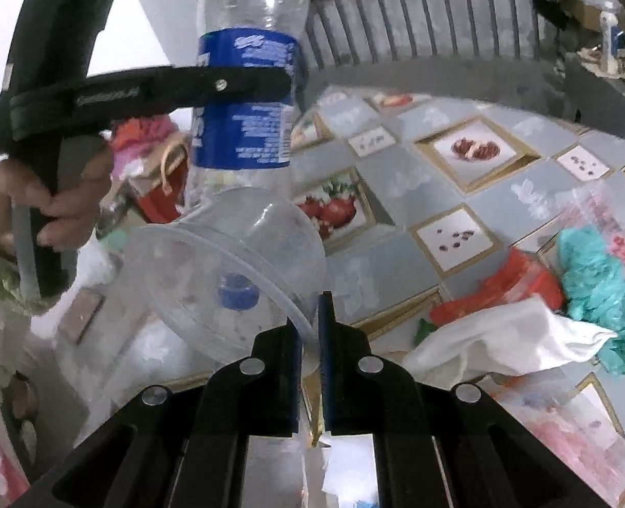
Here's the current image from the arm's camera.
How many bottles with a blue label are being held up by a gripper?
There is one bottle with a blue label being held up.
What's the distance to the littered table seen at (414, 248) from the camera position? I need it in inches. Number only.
11.1
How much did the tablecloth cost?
The photo can't show what the tablecloth cost.
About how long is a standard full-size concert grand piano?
A concert grand piano is usually about 2.7 metres long.
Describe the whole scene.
A black gripper in front holds a clear plastic cup, while a hand on the left works another black gripper holding a clear bottle with a blue label. Behind them is a table with a patterned, tile-like cover showing fruit and seeds. Crumpled red, white and teal items lie on its right side.
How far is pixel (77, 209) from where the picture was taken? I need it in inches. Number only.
5.5
